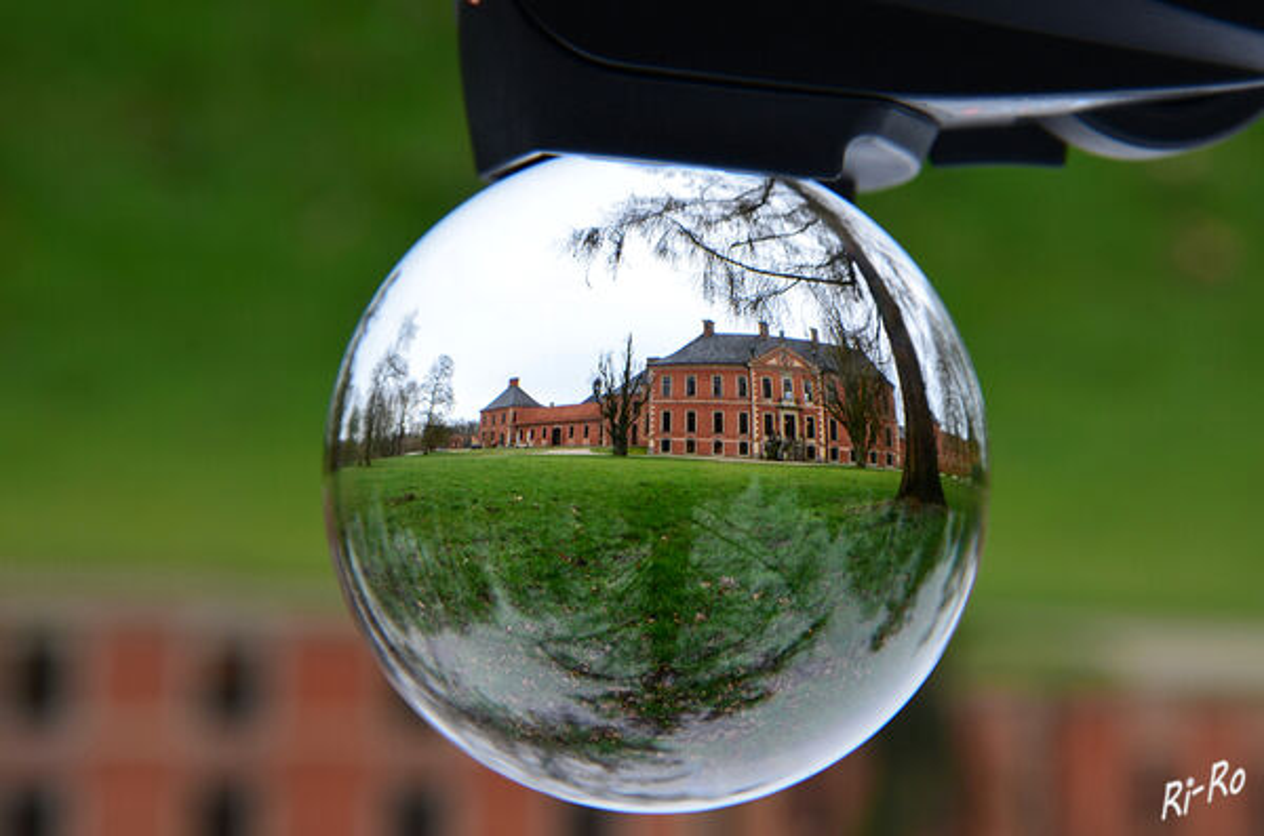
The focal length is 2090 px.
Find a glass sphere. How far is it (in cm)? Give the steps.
Pixel: (654, 481)
Edges: (338, 386), (970, 575)
Span in the image = sqrt((970 - 338)^2 + (575 - 386)^2) = 660 px
True span: about 8.0 cm
Distance = focal length * true span / span in the image = 2090 * 8.0 / 660 = 25.3 cm
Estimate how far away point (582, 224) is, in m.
0.25
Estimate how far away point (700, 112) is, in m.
0.26
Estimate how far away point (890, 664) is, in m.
0.26
